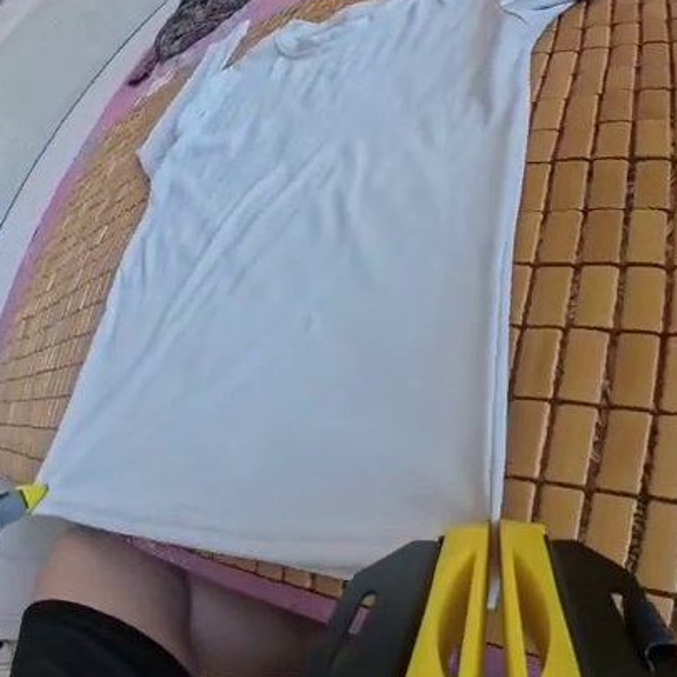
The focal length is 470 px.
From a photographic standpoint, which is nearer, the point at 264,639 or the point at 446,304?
the point at 446,304

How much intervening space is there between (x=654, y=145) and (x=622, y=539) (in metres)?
0.21

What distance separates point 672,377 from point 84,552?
1.520 feet

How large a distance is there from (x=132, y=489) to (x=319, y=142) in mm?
299

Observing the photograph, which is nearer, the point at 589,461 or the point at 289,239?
the point at 589,461

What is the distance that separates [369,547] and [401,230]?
0.18m

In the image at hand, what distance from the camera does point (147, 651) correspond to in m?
0.31

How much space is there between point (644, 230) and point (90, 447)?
0.44 metres

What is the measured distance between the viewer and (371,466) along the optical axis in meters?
0.22

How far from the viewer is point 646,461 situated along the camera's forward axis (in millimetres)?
152

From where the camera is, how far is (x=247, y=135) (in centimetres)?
48.3

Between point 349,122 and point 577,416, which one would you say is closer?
point 577,416

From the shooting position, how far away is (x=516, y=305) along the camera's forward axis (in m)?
0.22

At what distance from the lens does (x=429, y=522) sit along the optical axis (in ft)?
0.63

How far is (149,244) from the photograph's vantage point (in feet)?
1.64

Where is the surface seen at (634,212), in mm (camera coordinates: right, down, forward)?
(137, -73, 207)

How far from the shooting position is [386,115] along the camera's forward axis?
35.8 centimetres

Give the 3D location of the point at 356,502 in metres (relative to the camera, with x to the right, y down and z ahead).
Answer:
(0.007, 0.078, 0.219)

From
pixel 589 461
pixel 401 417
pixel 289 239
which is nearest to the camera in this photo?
pixel 589 461

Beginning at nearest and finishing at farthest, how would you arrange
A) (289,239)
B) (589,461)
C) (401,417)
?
1. (589,461)
2. (401,417)
3. (289,239)

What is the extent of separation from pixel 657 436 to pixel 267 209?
1.054 feet

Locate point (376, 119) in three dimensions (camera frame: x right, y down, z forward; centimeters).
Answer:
(1.9, -17.0, 36.3)

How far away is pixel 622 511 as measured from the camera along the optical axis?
147 millimetres
